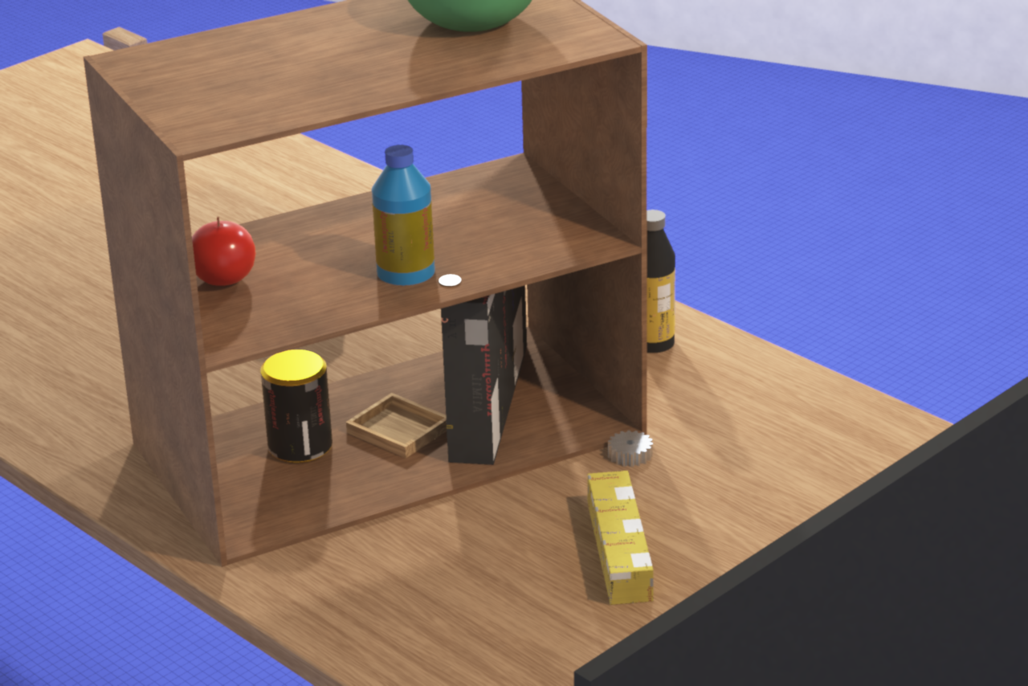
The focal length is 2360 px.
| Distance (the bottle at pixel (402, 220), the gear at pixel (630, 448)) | 0.39 m |
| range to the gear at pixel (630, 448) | 2.66 m |
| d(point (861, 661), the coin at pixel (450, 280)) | 0.60 m |
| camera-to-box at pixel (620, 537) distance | 2.47 m |
